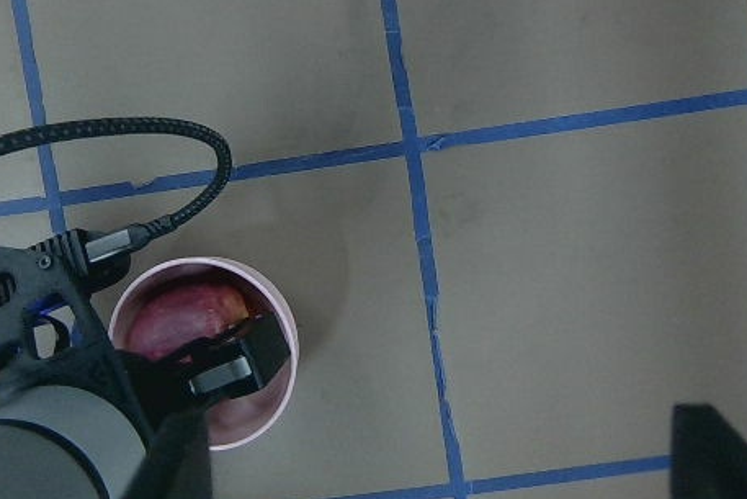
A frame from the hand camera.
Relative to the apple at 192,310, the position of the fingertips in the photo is lower.
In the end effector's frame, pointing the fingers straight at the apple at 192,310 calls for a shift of 12.9 cm left and 7.0 cm down.
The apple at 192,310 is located 33.1 cm from the end effector's fingertips.
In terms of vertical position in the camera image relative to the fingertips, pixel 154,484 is further down.
